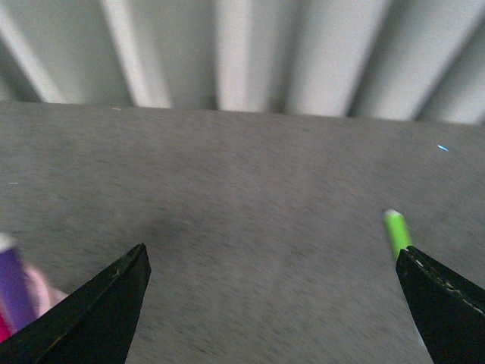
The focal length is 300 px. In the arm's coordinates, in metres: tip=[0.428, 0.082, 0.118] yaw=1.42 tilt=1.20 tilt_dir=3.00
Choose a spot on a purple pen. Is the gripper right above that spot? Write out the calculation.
Purple pen: pixel (14, 293)
Where the gripper would land: (252, 358)
Error right in the image ≈ -0.141 m
Error up in the image ≈ 0.013 m
Image right, in the arm's axes = (cos(yaw), sin(yaw)) = (cos(1.42), sin(1.42)) = (0.150, 0.989)
Image up, in the arm's axes = (-sin(yaw), cos(yaw)) = (-0.989, 0.150)
Move = error right · image right + error up · image up = -0.141 · (0.150, 0.989) + 0.013 · (-0.989, 0.150) = (-0.034, -0.137) m
New position = tip + move = (0.428, 0.082) + (-0.034, -0.137) = (0.394, -0.055) m
Length of the move = √((-0.034)² + (-0.137)²) = 0.141 m
Lined up (within 0.02 m)? 0.141 ≥ 0.02, so no
